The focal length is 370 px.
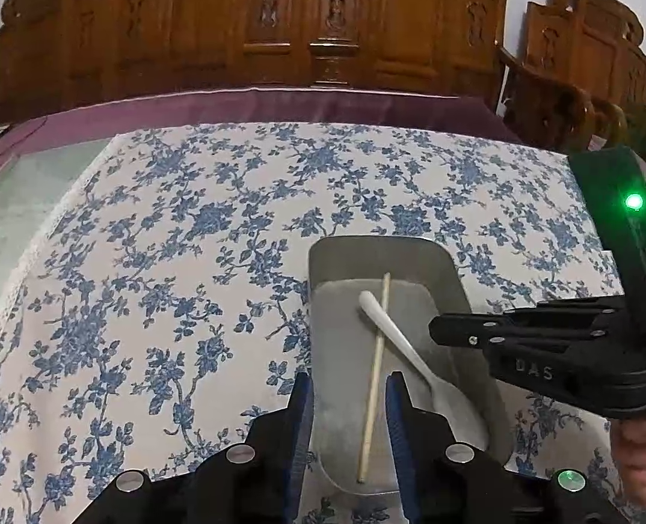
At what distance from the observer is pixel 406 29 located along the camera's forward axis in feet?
3.478

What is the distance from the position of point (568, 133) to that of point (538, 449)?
83.2 cm

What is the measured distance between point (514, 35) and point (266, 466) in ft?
5.104

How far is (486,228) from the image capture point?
0.430m

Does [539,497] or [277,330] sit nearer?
[539,497]

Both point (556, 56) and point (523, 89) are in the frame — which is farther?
point (556, 56)

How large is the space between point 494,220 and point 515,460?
1.024ft

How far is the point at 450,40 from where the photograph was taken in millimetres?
1070

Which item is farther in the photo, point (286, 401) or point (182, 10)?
point (182, 10)

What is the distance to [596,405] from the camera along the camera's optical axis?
10.7 cm

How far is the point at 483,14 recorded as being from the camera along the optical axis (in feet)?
3.317

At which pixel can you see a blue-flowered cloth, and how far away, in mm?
(141, 274), 348 mm

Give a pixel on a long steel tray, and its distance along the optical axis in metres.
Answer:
(334, 268), 0.338 metres

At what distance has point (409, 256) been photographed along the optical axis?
33.1cm

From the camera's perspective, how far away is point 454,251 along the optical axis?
393 millimetres

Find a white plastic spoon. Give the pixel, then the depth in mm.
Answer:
(400, 346), 291 mm

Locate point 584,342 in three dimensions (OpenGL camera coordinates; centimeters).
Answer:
(10.7, -3.1, -12.2)

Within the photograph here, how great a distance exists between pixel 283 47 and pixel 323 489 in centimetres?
123.9

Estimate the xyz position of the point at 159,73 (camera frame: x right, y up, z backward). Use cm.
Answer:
(-58.2, 67.3, -109.4)

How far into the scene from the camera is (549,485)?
0.195 feet
